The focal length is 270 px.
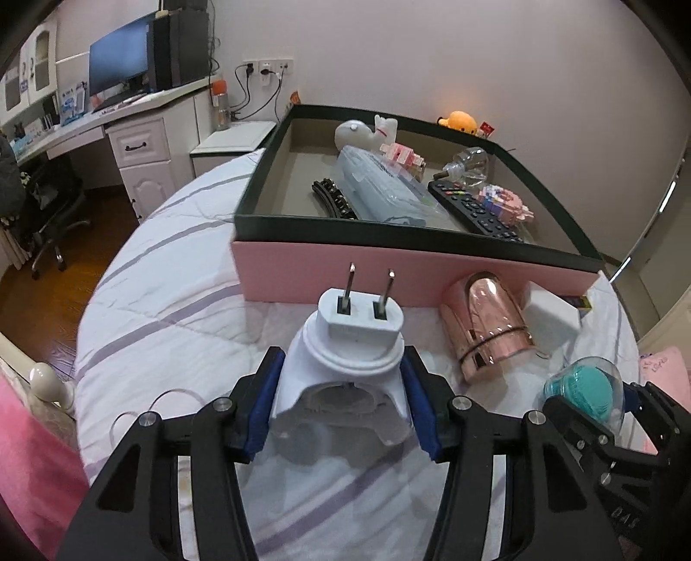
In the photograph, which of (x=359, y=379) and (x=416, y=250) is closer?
(x=359, y=379)

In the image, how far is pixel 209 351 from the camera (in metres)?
0.12

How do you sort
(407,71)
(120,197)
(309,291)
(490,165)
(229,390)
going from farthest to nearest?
(120,197) > (407,71) > (490,165) > (309,291) > (229,390)

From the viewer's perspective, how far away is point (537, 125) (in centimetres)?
100.8

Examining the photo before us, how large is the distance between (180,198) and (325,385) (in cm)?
22.8

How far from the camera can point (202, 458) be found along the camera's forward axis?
5.0 centimetres

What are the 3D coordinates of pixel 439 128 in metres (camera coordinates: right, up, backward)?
(0.127, 0.197, -0.279)

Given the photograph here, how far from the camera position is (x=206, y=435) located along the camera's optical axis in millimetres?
58

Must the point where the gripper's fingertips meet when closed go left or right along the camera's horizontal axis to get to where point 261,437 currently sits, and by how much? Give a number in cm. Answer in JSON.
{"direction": "left", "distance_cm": 2.4}

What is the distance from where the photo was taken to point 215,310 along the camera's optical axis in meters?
0.14

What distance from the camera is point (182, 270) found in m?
0.16

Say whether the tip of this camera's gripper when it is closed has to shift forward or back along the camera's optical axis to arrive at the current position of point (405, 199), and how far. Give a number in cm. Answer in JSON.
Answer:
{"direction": "forward", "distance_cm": 4.2}

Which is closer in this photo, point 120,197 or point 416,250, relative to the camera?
point 416,250

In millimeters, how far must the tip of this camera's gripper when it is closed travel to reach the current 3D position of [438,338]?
62

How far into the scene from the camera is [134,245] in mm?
168

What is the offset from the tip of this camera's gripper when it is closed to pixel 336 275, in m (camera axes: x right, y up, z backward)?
(-0.001, 0.039, -0.006)

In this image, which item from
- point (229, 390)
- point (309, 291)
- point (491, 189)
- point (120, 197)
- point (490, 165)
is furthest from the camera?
point (120, 197)

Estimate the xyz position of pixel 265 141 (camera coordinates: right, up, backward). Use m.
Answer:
(-0.328, 0.637, -1.034)

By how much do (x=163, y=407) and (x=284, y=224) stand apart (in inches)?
4.28

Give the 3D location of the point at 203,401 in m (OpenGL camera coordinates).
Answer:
(-0.066, -0.057, -0.107)

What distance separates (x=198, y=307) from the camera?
0.14m

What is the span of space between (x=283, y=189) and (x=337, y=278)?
0.13 m

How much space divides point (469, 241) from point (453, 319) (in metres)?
0.04

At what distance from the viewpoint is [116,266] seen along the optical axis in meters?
0.15

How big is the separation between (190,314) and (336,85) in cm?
130.4

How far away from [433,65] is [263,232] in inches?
53.76

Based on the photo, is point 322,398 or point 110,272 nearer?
point 322,398
